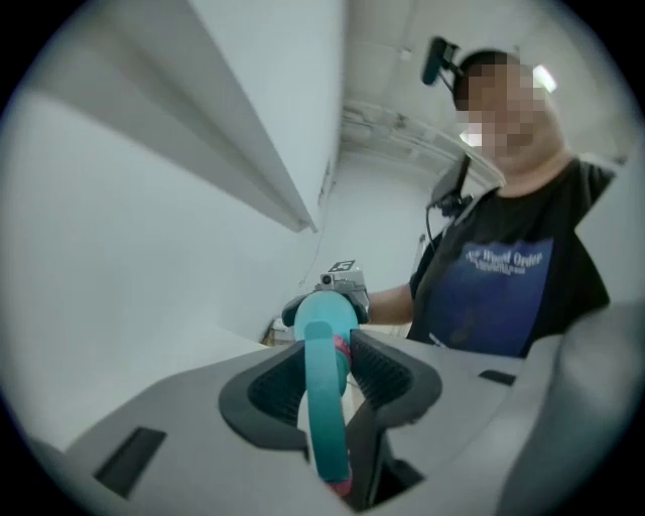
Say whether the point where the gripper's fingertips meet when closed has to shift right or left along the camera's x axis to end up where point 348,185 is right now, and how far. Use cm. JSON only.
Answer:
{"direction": "right", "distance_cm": 35.1}

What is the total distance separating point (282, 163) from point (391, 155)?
2.59 m

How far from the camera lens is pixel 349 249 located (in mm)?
2326

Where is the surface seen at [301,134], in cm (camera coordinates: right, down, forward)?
(-9.7, -49.6, 51.7)

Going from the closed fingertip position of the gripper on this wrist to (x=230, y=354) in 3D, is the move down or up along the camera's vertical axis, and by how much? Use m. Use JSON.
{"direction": "down", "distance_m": 0.297}

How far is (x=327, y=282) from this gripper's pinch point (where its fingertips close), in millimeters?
172

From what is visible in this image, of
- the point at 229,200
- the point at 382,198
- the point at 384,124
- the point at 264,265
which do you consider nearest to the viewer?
the point at 229,200

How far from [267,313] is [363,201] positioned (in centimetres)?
208.1

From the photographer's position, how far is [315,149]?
818 millimetres

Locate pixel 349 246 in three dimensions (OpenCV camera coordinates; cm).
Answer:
(36.1, -15.5, 232.6)

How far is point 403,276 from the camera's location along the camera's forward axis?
7.683ft

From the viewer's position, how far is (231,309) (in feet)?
2.12

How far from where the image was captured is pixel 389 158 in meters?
2.25

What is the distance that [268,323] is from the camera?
1.33 m

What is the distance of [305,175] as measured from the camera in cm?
76.5

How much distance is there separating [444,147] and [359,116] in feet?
4.79

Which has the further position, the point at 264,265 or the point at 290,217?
the point at 290,217

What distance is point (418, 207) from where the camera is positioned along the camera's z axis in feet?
7.63

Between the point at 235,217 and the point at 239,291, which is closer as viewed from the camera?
the point at 235,217

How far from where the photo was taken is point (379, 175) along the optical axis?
7.539 ft

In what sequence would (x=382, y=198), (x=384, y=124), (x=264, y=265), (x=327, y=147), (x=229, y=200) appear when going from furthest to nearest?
(x=382, y=198), (x=384, y=124), (x=327, y=147), (x=264, y=265), (x=229, y=200)

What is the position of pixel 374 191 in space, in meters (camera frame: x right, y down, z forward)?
(0.791, -1.053, 2.313)

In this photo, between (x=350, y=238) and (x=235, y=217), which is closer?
(x=235, y=217)

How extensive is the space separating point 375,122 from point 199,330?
2.61m

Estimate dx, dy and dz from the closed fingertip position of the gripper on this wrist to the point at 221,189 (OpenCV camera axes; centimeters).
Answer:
(-33.2, -25.9, 28.5)

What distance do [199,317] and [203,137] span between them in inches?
22.06

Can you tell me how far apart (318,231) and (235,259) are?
1.74m
